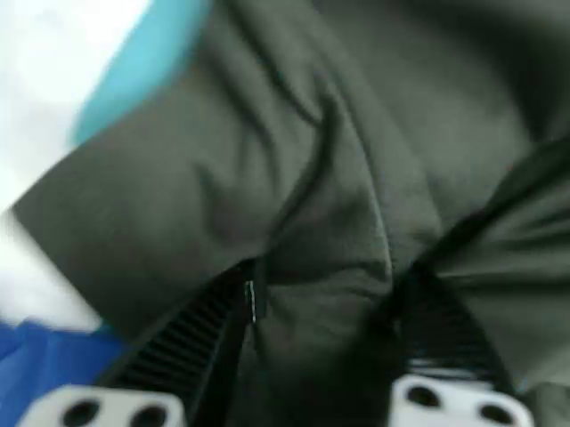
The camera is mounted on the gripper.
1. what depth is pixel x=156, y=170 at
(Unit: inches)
Approximately 4.8 in.
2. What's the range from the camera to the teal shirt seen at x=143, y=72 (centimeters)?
Its depth is about 11.5 cm.
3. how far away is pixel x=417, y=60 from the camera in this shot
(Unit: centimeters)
Pixel x=417, y=60 sits about 10.5 cm away.
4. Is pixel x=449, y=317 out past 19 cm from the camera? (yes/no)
no
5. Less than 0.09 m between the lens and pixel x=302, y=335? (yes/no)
no
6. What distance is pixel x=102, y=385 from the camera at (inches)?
I'd say 3.1 in.
